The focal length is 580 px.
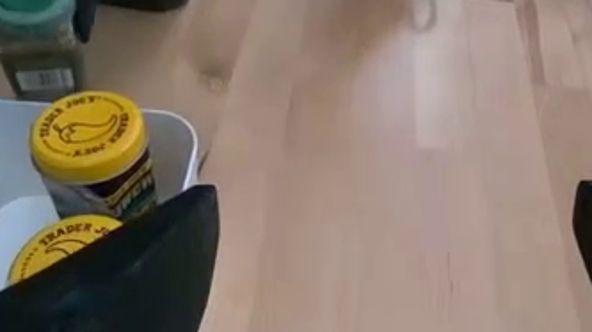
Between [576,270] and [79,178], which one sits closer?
[79,178]

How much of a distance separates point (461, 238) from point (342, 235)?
75 millimetres

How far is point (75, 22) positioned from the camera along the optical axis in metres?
0.33

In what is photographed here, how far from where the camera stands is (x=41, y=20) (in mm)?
301

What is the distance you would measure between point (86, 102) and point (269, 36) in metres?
0.23

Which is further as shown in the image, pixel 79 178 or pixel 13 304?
pixel 79 178

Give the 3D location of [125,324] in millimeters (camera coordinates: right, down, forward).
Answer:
(-21, 19, 75)

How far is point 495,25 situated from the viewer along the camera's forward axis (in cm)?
49.4

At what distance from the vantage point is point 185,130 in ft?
1.00

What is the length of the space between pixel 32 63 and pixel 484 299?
29.0cm

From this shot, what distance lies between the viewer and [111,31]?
18.52 inches

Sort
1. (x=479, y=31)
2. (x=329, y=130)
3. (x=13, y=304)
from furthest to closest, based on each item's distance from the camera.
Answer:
(x=479, y=31) > (x=329, y=130) > (x=13, y=304)

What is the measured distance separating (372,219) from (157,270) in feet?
0.97

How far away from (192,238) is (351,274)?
10.35 inches

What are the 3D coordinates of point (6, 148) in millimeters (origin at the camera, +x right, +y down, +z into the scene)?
(-159, -11, 329)

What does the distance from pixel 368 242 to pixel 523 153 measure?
0.456 feet

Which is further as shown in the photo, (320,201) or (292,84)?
(292,84)

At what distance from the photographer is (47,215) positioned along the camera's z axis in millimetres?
359

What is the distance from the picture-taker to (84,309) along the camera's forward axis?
6.6 cm

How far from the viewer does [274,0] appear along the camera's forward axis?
1.649 feet

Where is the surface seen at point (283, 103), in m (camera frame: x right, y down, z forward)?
(-0.009, -0.047, 0.428)

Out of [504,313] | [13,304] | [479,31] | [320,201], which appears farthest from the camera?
[479,31]

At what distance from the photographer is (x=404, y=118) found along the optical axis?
42.3 centimetres
